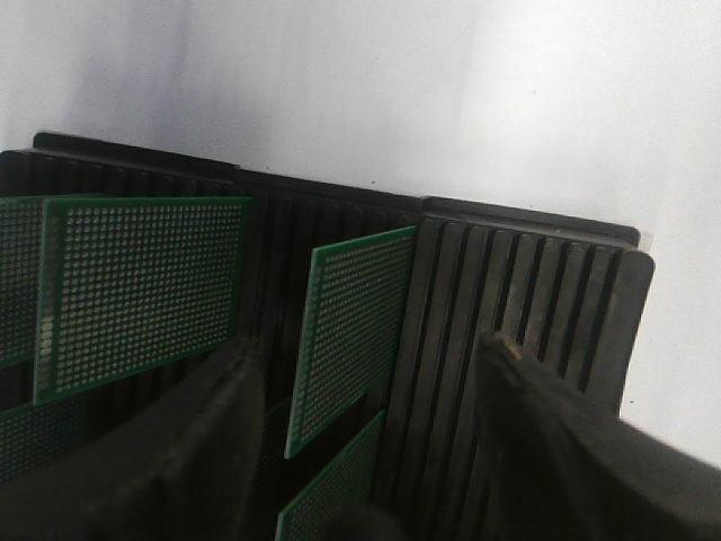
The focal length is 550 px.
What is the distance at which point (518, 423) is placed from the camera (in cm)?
9.6

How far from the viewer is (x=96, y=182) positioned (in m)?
0.217

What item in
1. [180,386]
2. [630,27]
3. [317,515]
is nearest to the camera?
[180,386]

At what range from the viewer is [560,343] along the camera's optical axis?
0.695ft

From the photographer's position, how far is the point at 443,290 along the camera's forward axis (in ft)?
0.701

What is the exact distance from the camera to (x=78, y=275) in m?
0.160

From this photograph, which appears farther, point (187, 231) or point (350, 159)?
point (350, 159)

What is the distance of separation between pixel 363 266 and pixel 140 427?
0.327 ft

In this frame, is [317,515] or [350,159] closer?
[317,515]

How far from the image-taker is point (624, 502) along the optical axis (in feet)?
0.220

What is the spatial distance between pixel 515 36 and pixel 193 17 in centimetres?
14.0

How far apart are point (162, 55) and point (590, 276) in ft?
0.663

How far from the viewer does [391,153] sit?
244mm

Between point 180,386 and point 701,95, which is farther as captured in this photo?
point 701,95

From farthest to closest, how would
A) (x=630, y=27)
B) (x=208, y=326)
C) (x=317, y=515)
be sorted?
(x=630, y=27) > (x=208, y=326) > (x=317, y=515)

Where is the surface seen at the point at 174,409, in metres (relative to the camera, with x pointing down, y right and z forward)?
(0.026, -0.029, 0.087)

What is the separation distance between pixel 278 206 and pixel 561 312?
115mm

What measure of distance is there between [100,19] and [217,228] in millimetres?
122

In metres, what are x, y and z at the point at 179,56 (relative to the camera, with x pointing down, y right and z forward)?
(-0.083, -0.080, 0.246)

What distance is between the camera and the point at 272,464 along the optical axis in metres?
0.219

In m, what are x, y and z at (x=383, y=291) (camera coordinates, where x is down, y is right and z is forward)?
(0.016, 0.008, 0.194)

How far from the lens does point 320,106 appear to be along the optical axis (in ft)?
0.801

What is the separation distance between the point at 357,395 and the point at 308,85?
135 mm
